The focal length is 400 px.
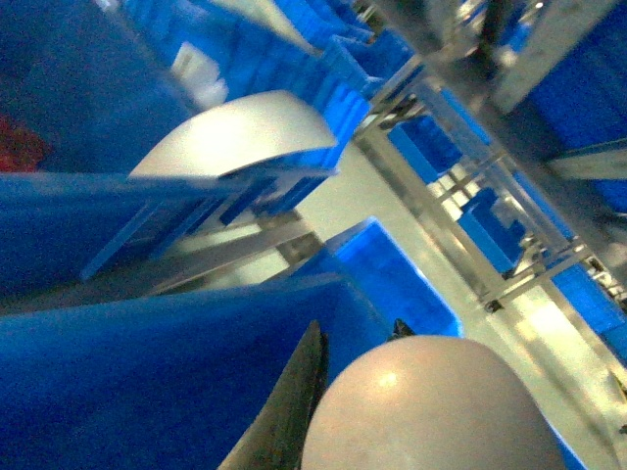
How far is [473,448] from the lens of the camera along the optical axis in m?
0.067

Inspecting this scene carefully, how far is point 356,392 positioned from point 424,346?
1.8 centimetres

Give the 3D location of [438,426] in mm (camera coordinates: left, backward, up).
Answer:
(-20, -69, -32)

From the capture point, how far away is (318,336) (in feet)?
0.310

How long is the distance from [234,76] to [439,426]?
573mm

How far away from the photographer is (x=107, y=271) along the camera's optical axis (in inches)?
16.22

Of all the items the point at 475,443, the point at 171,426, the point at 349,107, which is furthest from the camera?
the point at 349,107

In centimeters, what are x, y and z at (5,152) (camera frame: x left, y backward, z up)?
(36.9, -45.6, 10.6)

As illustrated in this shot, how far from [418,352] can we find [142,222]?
34.1cm

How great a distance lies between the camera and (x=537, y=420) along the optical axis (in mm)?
75

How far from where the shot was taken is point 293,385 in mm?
78

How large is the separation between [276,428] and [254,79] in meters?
0.573

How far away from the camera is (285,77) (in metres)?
0.588

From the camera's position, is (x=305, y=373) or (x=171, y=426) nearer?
(x=305, y=373)

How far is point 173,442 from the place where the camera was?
1.203 ft

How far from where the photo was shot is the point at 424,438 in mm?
68

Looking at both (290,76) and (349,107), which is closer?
(290,76)

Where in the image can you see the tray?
(392,274)
